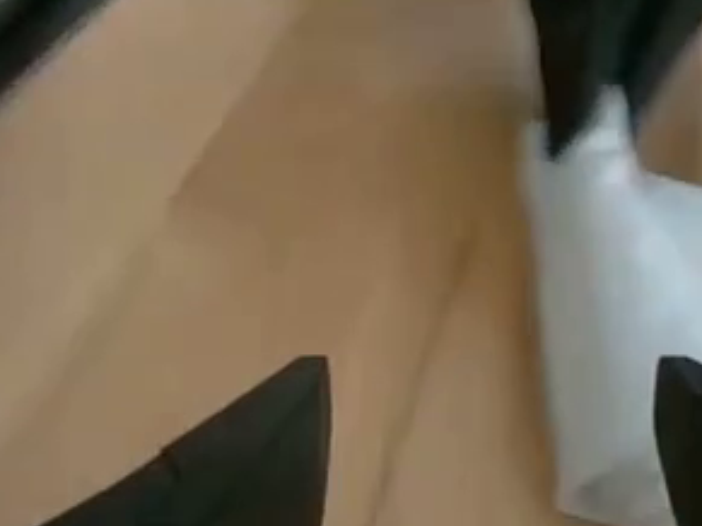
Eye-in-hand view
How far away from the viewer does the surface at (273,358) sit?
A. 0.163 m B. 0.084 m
A.
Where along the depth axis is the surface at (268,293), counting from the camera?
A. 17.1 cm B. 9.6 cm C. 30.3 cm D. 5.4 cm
A.
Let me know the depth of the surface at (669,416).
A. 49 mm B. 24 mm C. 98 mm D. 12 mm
C.
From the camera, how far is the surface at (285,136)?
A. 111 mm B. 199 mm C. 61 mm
B.
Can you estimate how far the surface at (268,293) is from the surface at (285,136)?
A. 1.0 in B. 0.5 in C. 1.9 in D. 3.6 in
C.
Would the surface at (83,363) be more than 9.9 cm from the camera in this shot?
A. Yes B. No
A.
